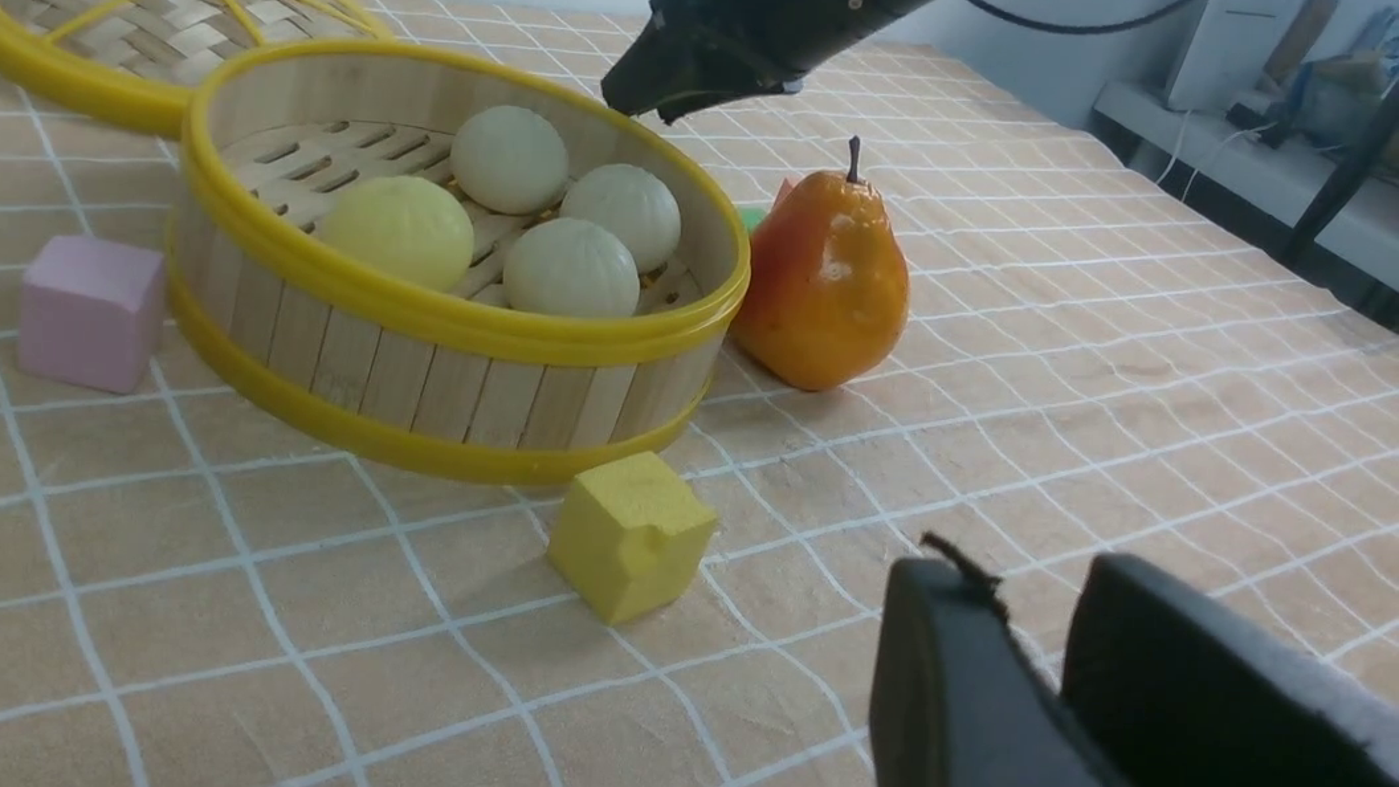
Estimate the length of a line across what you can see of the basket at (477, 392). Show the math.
Physical size ≈ 19.5 cm
Edge pixels: (186, 181), (718, 353)
Apparent size = √((718 − 186)² + (353 − 181)²) = 559 px
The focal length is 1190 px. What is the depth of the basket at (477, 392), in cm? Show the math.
Distance from the camera = focal length × physical size ÷ apparent size = 1190 × 19.5 ÷ 559 = 41.5 cm
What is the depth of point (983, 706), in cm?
9.0
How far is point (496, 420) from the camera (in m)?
0.393
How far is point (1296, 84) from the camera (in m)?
1.315
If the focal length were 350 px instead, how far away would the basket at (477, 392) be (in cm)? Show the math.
Distance from the camera = focal length × physical size ÷ apparent size = 350 × 19.5 ÷ 559 = 12.2 cm
